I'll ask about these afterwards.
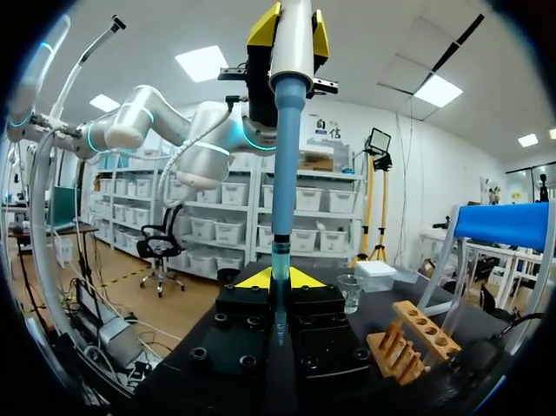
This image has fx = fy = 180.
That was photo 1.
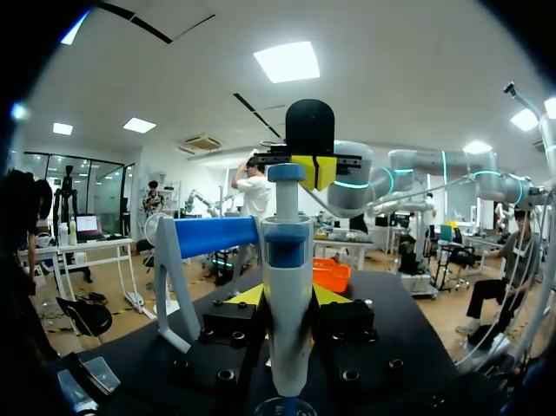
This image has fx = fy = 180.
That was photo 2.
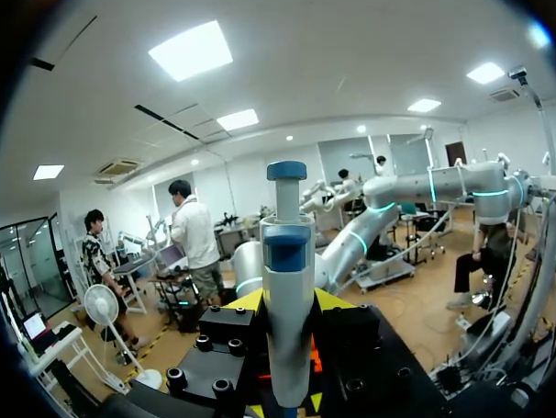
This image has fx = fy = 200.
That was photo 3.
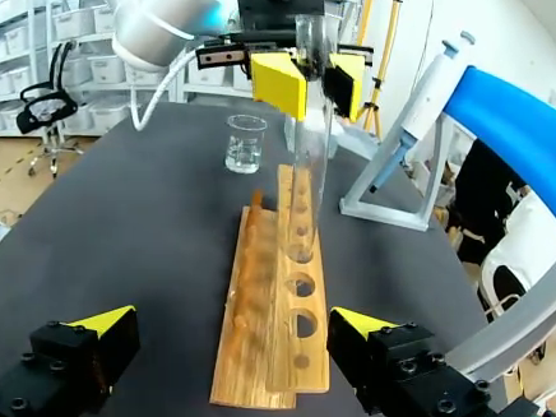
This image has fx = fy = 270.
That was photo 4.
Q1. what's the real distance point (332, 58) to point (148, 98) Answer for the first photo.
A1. 1.99 metres

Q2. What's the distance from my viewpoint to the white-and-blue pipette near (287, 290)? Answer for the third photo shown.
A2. 0.08 metres

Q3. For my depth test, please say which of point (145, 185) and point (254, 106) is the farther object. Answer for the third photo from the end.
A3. point (145, 185)

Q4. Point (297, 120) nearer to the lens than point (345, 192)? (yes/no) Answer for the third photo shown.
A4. no

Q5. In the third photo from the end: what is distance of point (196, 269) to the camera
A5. 2.71 metres

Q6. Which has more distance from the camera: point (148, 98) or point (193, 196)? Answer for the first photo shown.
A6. point (193, 196)

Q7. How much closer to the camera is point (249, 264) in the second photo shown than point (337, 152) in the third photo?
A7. 2.11 metres

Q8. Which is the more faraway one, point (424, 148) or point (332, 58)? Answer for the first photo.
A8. point (424, 148)

